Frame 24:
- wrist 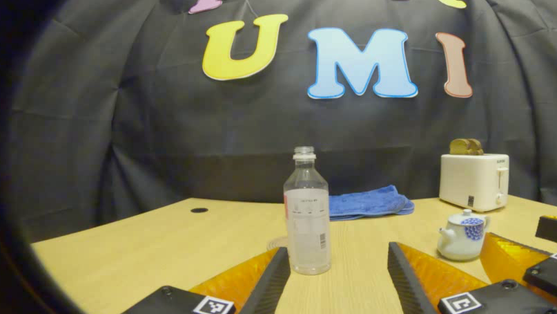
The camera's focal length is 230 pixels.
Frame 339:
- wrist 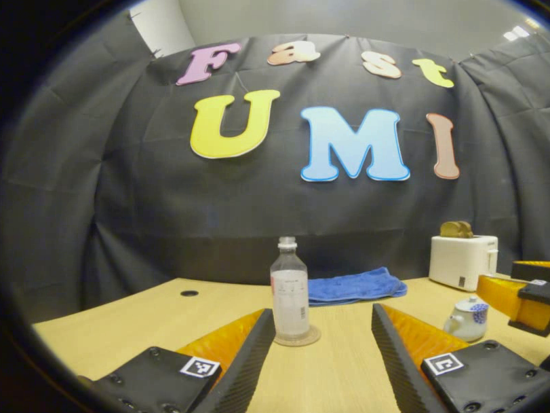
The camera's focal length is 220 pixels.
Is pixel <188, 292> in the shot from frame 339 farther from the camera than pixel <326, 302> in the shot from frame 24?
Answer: yes
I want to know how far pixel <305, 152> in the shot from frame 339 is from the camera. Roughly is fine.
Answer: approximately 76 centimeters
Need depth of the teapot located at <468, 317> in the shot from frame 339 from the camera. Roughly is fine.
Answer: approximately 20 centimeters
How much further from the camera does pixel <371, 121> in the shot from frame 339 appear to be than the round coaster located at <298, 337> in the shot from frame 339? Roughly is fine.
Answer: approximately 42 centimeters
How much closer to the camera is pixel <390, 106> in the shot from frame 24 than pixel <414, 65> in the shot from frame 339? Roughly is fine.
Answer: 10 centimeters
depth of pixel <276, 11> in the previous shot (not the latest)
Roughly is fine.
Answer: approximately 78 centimeters
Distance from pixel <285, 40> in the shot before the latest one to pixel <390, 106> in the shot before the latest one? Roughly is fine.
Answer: approximately 51 centimeters
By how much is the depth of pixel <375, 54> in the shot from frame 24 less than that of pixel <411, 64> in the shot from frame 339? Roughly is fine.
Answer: 10 centimeters
